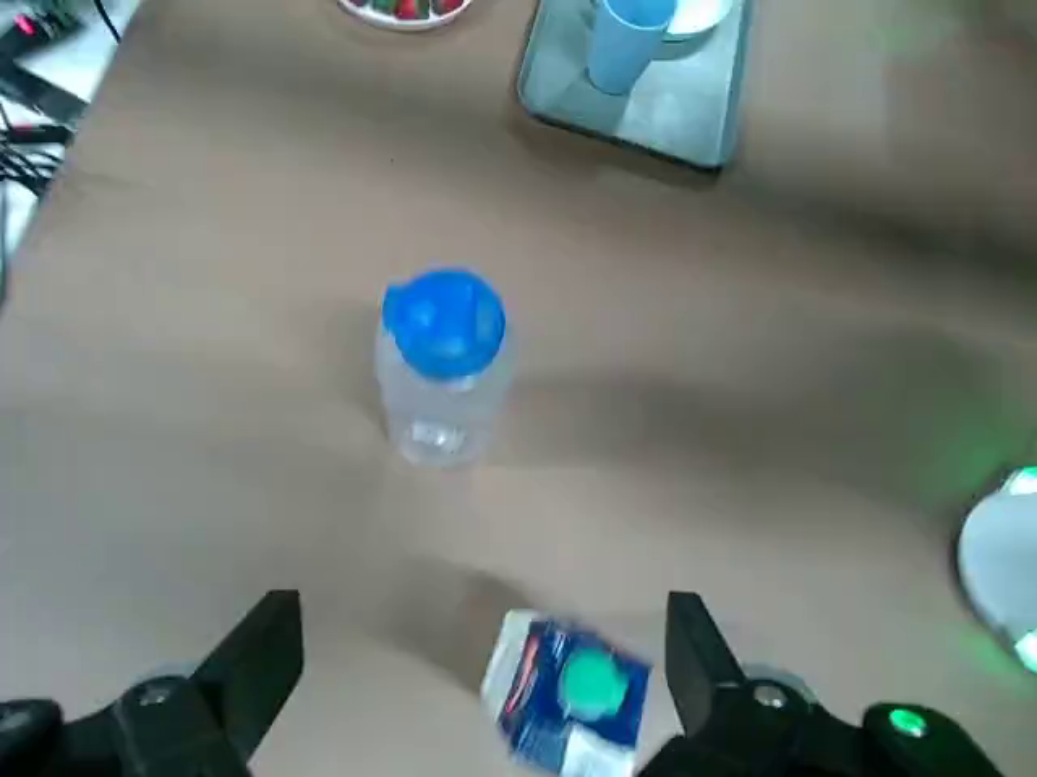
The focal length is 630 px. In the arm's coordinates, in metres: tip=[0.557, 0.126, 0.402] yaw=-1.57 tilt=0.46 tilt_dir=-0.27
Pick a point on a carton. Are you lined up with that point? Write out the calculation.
Carton: at (571, 695)
Where the gripper would land: (459, 600)
Offset right in the image ≈ 0.060 m
Offset up in the image ≈ -0.050 m
Image right, in the arm's axes = (cos(yaw), sin(yaw)) = (cos(-1.57), sin(-1.57)) = (0.001, -1.000)
Image up, in the arm's axes = (-sin(yaw), cos(yaw)) = (1.000, 0.001)
Move = offset right * image right + offset up * image up = 0.060 * (0.001, -1.000) + (-0.050) * (1.000, 0.001) = (-0.050, -0.060) m
New position = tip + move = (0.557, 0.126) + (-0.050, -0.060) = (0.507, 0.066) m
Length of the move = sqrt((-0.050)^2 + (-0.060)^2) = 0.078 m
Lined up (within 0.02 m)? 0.078 >= 0.02, so no
